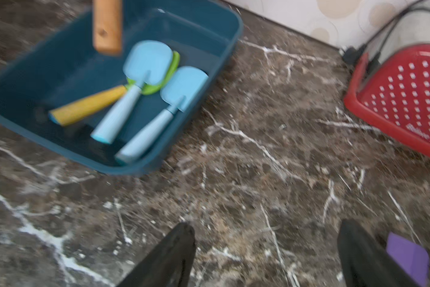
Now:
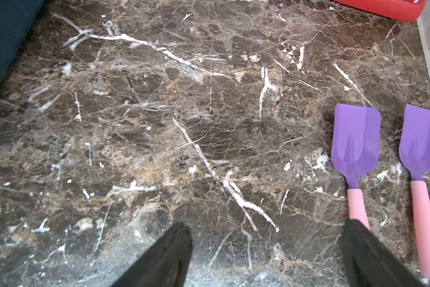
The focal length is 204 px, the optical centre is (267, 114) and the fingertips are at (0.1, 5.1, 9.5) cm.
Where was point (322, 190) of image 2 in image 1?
out of view
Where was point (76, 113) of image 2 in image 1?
[202, 181]
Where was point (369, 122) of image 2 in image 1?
[416, 260]
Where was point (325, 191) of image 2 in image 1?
out of view
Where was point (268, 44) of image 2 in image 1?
[336, 161]
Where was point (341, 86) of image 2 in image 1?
[393, 214]
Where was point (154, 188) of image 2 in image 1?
[239, 258]
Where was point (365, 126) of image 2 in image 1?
[412, 262]
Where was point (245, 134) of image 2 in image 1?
[310, 234]
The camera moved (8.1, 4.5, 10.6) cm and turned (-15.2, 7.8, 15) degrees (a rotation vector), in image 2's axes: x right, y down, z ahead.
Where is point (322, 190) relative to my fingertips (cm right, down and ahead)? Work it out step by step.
Match in image 1: out of view, so can't triangulate
Depth by eye ≈ 25.8 cm
Right of the camera ≈ 7.1 cm
Down from the camera ≈ 9.0 cm
Offset = (right, down, depth) - fingertips = (7.1, 9.0, 25.8) - (0.1, 5.1, 9.5) = (7.0, 3.9, 16.3) cm
Between the fingers? no
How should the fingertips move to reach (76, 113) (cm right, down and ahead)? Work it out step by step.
Match in image 1: (202, 181)
Lens distortion: small
With the camera's turn undone = (202, 181) rotated by (15.2, -7.8, -15) degrees = (188, 145)
Parallax in x = 188 - 76 = 112 px
Pixels from centre = 188 - 267 = -79 px
Depth = (focal length · move right - pixels from centre · move ahead) / parallax = (204 · 8.1 - (-79) · 10.6) / 112 = (1652.4 - (-837.4)) / 112 = 2489.8 / 112 = 22.2 cm
Right of the camera = (x - centre x) · depth / focal length = (76 - 267) · 22.2 / 204 = -20.8 cm
Down from the camera = (y - centre y) · depth / focal length = (113 - 114) · 22.2 / 204 = -0.1 cm
Offset = (right, down, depth) - fingertips = (-20.8, -0.1, 22.2) - (0.1, 5.1, 9.5) = (-20.9, -5.2, 12.7) cm
Between the fingers? no
